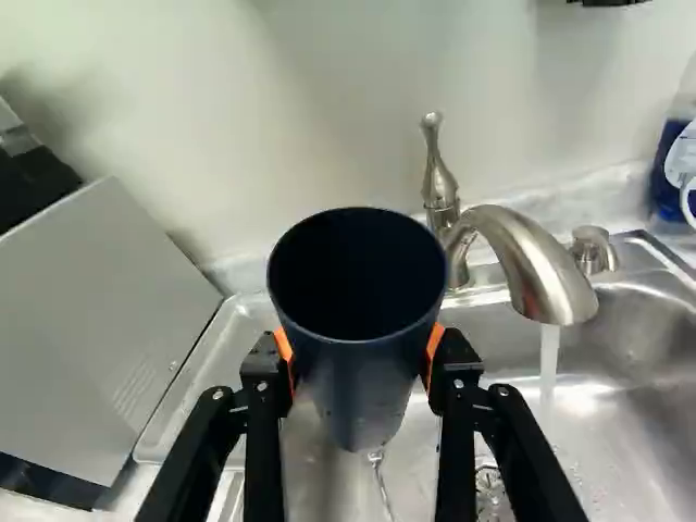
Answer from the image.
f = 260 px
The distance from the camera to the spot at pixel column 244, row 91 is 37.7 cm.
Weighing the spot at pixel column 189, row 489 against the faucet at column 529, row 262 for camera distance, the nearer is the spot at pixel column 189, row 489.
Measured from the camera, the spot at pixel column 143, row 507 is 7.8 cm away.
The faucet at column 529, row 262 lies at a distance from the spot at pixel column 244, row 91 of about 43.1 cm.
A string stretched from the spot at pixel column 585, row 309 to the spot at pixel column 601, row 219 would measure 38.7 cm.
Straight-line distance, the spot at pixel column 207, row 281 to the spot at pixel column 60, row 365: 26.1 cm.
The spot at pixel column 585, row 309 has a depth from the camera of 16.7 cm.
